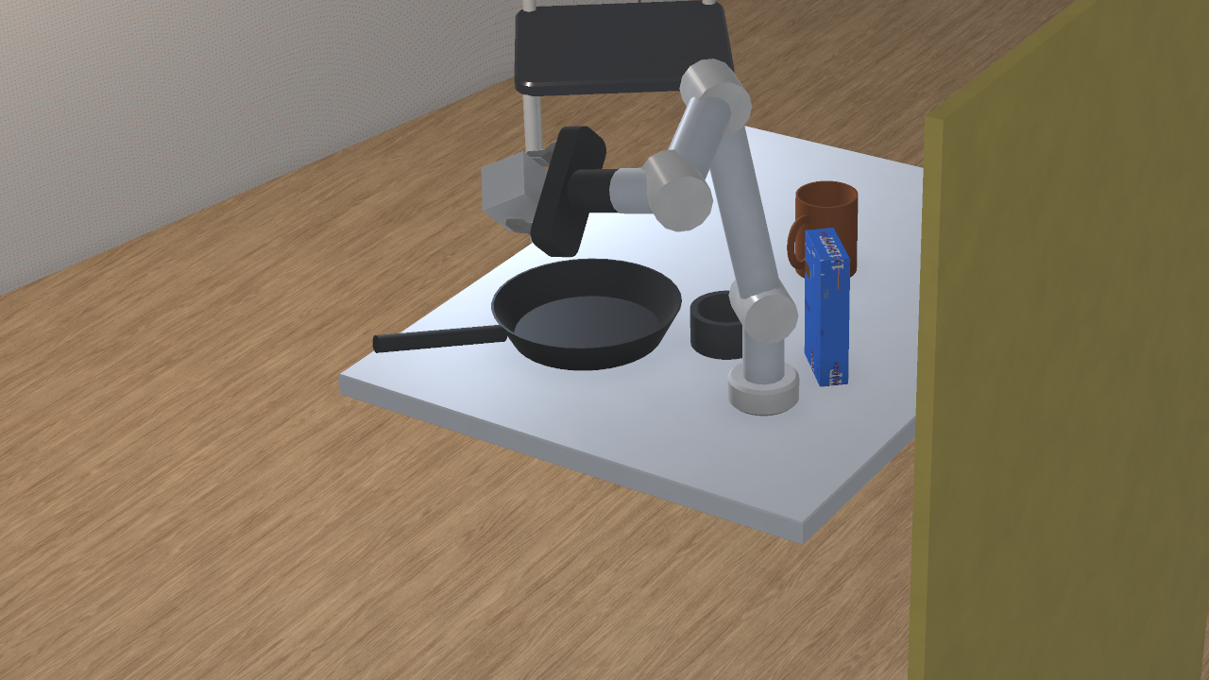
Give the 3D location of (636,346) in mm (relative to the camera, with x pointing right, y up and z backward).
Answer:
(39, -8, -3149)

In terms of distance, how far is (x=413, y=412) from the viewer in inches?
123.22

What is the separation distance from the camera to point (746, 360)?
3.048m

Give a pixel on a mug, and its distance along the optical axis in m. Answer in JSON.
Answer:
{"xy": [824, 213], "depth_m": 3.300}

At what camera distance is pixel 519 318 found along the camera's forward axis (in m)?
3.276

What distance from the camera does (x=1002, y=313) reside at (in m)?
2.761

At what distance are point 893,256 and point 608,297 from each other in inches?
15.44

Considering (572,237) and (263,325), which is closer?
(572,237)

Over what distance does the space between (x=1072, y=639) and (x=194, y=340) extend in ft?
7.949

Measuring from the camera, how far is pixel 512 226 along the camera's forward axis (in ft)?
9.388

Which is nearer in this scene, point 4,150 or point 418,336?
point 418,336

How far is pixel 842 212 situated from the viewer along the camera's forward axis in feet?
10.834

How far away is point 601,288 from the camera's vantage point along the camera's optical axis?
332.6cm

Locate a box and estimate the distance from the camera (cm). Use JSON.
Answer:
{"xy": [826, 306], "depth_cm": 305.8}

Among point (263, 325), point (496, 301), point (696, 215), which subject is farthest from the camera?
point (263, 325)

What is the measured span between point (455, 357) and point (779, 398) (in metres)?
0.428

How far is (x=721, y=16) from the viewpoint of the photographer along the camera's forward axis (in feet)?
17.596

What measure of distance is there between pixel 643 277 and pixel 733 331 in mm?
194

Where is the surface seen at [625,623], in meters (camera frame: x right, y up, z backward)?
(0.035, -0.470, -4.254)
